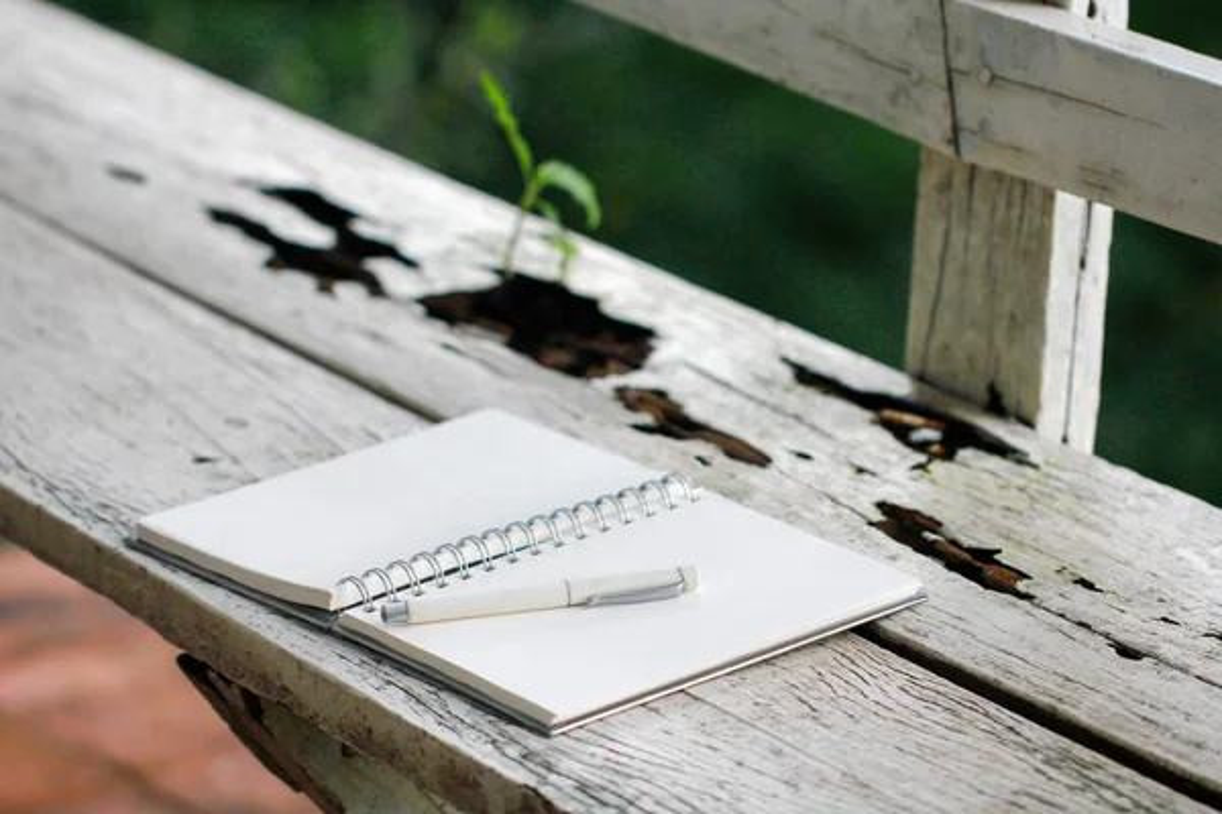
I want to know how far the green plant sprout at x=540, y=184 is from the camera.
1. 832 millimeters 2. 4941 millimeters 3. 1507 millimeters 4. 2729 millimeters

3

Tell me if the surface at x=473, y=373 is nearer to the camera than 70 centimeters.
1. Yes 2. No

2

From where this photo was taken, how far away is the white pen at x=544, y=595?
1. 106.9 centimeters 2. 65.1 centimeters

1

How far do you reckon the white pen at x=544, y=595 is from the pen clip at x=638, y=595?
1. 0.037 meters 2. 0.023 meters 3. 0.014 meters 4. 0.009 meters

1

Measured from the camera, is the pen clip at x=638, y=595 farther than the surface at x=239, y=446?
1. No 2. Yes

1

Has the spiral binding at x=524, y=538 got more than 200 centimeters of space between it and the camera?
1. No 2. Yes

1

